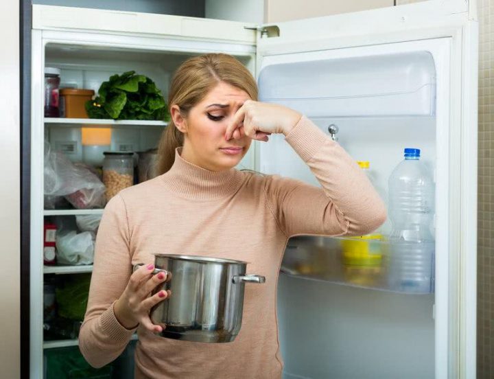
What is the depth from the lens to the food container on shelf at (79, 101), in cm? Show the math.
Opposite edges: (59, 94), (94, 94)
Actual size across the line of sight: about 11.6 cm
Size in pixels = 94 - 59 = 35 px
Focal length: about 630 px
Depth = focal length * actual size / size in pixels = 630 * 11.6 / 35 = 208.8 cm
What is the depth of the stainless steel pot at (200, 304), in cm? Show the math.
Opposite edges: (162, 282), (263, 282)
Actual size across the line of sight: about 17.6 cm
Size in pixels = 263 - 162 = 101 px
Depth = focal length * actual size / size in pixels = 630 * 17.6 / 101 = 109.8 cm
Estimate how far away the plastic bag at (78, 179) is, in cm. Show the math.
Opposite edges: (47, 142), (48, 208)
Actual size across the line of sight: about 21.4 cm
Size in pixels = sqrt((48 - 47)^2 + (208 - 142)^2) = 66 px
Depth = focal length * actual size / size in pixels = 630 * 21.4 / 66 = 204.3 cm
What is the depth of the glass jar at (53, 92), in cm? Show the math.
Opposite edges: (52, 67), (52, 117)
Actual size across the line of sight: about 15.9 cm
Size in pixels = 117 - 67 = 50 px
Depth = focal length * actual size / size in pixels = 630 * 15.9 / 50 = 200.3 cm
